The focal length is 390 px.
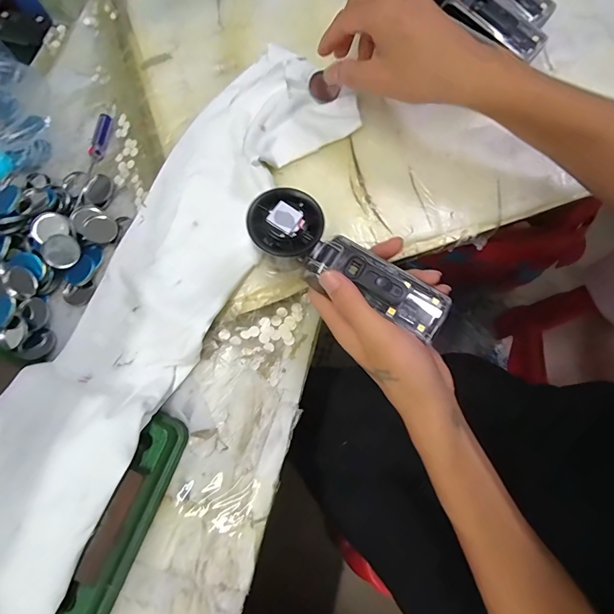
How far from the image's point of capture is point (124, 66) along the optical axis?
0.43m

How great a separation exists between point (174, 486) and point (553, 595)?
28.9cm

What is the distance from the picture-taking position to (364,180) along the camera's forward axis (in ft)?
1.22

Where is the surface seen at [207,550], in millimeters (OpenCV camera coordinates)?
(-78, 191, 304)

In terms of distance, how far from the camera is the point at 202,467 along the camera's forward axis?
322 millimetres

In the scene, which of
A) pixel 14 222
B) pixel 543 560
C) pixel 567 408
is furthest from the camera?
pixel 567 408

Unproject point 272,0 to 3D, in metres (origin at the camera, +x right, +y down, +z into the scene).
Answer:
(-0.040, -0.351, 0.443)

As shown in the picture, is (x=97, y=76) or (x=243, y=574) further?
(x=97, y=76)

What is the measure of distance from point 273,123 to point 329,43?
86 mm

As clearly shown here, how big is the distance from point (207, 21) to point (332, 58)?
16.0 cm

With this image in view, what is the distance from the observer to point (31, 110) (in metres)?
0.43

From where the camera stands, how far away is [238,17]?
435 millimetres

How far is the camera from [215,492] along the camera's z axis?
31.6 cm

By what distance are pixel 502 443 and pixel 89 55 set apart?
65.7 cm

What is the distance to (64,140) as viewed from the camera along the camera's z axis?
42.1 cm

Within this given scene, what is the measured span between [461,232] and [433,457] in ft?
0.68

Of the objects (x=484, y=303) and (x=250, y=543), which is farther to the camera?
(x=484, y=303)

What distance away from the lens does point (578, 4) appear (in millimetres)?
446

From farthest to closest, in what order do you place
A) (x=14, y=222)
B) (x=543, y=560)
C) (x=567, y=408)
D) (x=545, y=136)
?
(x=567, y=408)
(x=14, y=222)
(x=545, y=136)
(x=543, y=560)

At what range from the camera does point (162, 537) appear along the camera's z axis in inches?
12.18

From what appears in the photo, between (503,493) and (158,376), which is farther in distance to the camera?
(158,376)

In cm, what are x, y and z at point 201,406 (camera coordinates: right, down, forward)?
(-9.1, 8.6, 33.4)

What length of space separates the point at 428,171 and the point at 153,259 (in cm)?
27.3
